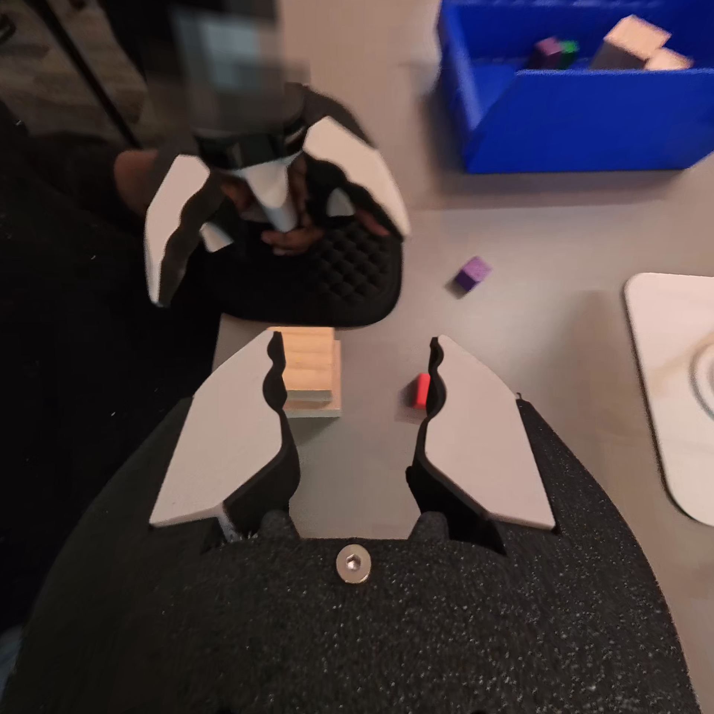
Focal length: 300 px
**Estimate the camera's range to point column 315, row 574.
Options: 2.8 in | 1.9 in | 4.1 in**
1.9 in

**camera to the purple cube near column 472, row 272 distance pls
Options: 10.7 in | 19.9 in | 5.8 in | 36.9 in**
10.7 in

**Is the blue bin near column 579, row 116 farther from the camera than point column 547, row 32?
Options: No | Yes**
No

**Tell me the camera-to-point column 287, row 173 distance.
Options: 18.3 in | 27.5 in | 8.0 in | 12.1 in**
8.0 in

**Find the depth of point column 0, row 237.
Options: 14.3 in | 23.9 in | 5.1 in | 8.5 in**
8.5 in

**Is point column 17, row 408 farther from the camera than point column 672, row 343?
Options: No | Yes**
No

